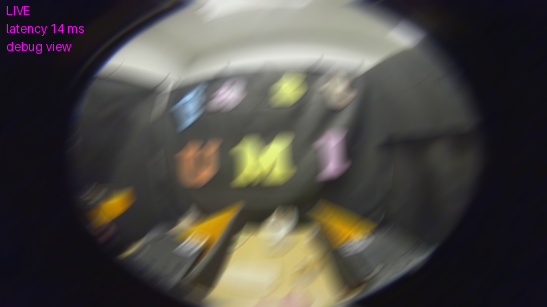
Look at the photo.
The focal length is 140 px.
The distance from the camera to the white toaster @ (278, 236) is 20.7 inches.
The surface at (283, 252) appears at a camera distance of 20.7 inches.
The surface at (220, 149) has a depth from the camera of 37.5 inches.
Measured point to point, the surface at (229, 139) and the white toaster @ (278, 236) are 30.7 inches apart.
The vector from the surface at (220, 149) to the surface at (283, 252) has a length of 33.8 inches.
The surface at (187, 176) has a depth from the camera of 36.3 inches.
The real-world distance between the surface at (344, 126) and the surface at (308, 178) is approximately 20.5 inches.
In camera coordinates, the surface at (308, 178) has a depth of 35.7 inches.
